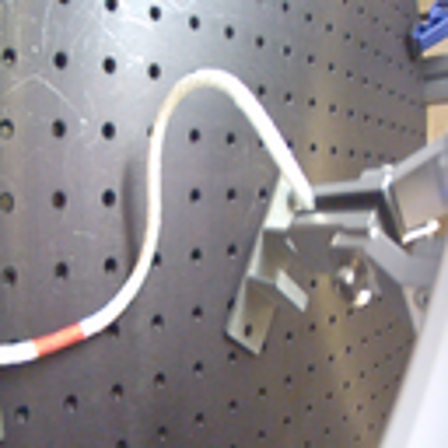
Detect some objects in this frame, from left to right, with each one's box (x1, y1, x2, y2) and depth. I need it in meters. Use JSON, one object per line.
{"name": "metal bracket", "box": [228, 178, 308, 354], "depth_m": 0.202}
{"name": "metal bracket", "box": [420, 56, 448, 105], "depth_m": 0.372}

